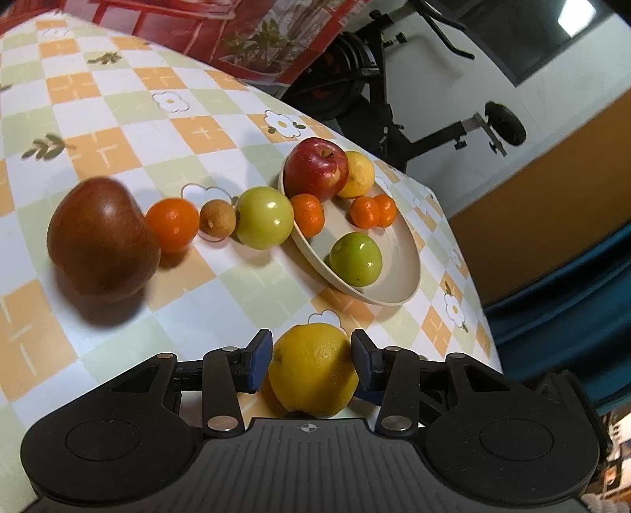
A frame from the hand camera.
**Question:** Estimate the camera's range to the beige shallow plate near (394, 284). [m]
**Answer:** It's about 0.312 m away.

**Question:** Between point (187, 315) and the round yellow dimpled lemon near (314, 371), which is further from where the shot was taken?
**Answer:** Point (187, 315) sits farther back.

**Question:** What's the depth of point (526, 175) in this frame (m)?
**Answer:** About 0.649 m.

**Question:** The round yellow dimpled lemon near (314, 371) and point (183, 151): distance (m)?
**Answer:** It's about 0.212 m.

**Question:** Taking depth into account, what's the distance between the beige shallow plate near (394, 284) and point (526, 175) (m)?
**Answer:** Straight line: 0.692 m.

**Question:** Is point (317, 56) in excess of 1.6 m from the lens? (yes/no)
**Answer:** no

